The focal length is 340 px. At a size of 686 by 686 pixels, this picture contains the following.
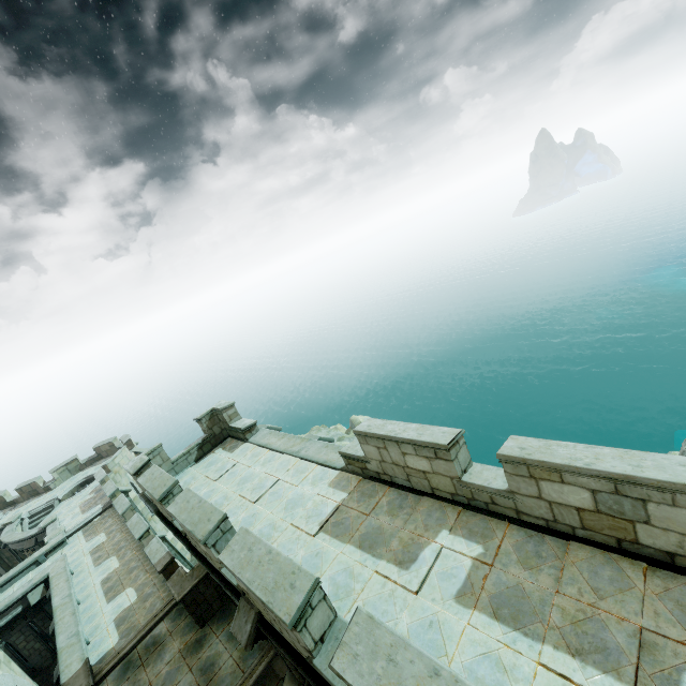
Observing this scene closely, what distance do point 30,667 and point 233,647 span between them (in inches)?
653

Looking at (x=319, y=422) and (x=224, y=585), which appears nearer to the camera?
(x=224, y=585)

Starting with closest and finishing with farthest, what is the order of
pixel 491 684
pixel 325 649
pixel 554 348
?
pixel 491 684, pixel 325 649, pixel 554 348

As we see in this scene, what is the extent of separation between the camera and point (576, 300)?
7581 centimetres

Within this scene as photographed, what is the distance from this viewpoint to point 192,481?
38.1 ft

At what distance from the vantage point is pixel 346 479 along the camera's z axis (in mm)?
8484

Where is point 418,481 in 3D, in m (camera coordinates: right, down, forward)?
(1.56, 2.86, 7.07)

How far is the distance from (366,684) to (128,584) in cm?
1765

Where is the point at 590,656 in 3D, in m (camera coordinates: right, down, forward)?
(2.82, 3.58, 3.92)

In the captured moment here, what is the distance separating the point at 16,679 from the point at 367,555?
9.99 meters

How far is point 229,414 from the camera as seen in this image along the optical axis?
1342 centimetres

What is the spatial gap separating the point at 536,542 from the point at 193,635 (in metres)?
12.4

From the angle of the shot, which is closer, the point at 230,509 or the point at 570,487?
the point at 570,487

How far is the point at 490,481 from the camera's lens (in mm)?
5988

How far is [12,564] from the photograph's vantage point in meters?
28.4

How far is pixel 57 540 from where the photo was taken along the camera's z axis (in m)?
21.1

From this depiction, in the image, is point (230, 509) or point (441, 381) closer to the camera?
point (230, 509)

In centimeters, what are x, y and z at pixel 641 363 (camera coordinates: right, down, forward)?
(4449, 312, 5112)

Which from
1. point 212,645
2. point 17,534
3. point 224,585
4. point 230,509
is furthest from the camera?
point 17,534

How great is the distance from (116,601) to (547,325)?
258 feet

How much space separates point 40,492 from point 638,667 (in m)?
41.7

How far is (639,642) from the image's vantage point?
3865 millimetres

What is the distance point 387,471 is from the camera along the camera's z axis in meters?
7.62
